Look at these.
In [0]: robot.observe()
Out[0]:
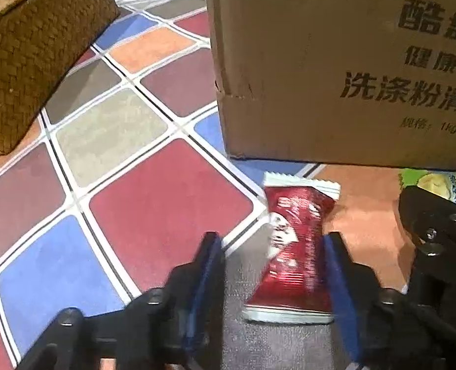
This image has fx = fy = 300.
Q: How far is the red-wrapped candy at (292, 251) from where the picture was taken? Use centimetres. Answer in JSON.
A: {"answer_cm": 12}
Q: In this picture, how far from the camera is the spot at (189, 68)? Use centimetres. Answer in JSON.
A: {"answer_cm": 22}
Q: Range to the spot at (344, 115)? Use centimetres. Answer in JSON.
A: {"answer_cm": 12}
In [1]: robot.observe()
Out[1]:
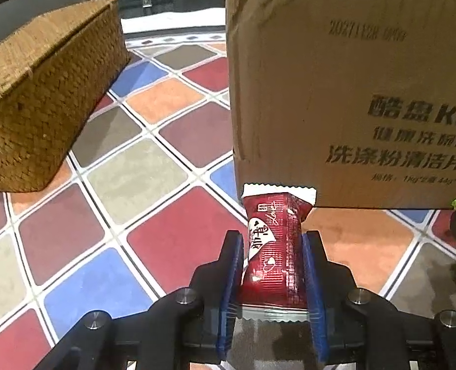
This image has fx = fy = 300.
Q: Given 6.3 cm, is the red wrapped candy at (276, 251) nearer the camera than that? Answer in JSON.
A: {"answer": false}
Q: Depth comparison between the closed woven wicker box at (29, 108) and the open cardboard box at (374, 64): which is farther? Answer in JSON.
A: {"answer": "closed woven wicker box"}
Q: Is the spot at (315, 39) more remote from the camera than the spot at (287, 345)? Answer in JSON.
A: {"answer": false}
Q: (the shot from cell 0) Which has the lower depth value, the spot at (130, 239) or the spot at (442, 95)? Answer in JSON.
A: {"answer": "spot at (442, 95)"}
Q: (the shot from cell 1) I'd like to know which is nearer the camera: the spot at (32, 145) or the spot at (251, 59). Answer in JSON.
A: {"answer": "spot at (251, 59)"}
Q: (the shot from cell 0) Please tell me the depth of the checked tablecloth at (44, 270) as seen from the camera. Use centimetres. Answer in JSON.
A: {"answer_cm": 13}
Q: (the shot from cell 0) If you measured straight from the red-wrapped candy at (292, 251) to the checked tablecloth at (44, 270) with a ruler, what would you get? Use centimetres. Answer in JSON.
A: {"answer_cm": 13}
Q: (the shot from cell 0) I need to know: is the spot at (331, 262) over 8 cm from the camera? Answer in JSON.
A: {"answer": true}
